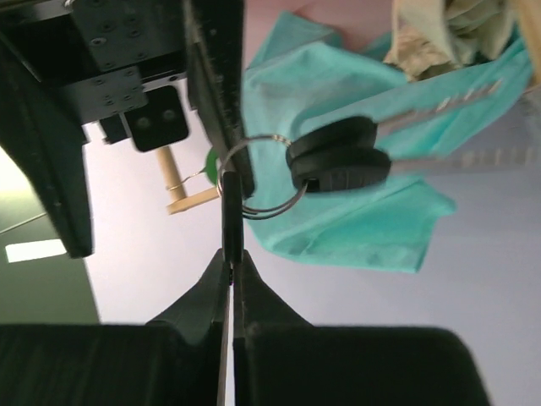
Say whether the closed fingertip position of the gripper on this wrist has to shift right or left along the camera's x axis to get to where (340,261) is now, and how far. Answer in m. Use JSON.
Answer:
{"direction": "right", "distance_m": 0.097}

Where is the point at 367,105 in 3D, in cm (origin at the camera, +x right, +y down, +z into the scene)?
(13.8, -14.1, 53.8)

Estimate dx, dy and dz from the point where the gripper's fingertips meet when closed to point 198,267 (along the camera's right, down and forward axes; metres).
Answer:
(-0.147, 0.124, 0.651)

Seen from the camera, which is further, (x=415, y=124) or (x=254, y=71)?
(x=254, y=71)

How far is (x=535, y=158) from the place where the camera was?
23.57 inches

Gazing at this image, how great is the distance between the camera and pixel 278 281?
2.361 feet

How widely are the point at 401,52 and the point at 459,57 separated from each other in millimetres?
87

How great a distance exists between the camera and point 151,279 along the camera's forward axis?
0.830 m

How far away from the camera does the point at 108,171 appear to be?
2.813ft

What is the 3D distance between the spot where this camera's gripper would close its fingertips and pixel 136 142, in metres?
0.144

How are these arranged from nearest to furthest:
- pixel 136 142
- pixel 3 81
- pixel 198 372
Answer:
pixel 198 372
pixel 3 81
pixel 136 142

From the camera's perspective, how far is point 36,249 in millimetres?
1008

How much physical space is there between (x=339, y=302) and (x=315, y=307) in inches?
1.82

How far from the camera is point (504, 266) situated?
2.049ft

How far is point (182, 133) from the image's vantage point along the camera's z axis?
26.1 cm

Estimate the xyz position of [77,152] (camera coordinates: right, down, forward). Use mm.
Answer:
(-82, -21, 147)

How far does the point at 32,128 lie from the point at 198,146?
0.668m

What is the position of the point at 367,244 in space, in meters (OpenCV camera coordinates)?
(0.114, 0.050, 0.443)

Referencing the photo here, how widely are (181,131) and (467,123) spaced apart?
332mm

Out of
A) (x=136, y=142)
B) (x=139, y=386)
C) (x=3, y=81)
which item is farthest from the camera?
(x=136, y=142)

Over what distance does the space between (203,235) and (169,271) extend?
4.82 inches

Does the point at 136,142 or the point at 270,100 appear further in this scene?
the point at 270,100

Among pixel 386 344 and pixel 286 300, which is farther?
pixel 286 300

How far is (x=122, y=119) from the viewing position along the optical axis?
0.236m

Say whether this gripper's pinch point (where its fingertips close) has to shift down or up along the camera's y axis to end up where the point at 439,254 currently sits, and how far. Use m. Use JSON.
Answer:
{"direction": "down", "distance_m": 0.068}

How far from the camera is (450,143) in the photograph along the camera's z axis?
16.83 inches

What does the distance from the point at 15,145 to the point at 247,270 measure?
0.264ft
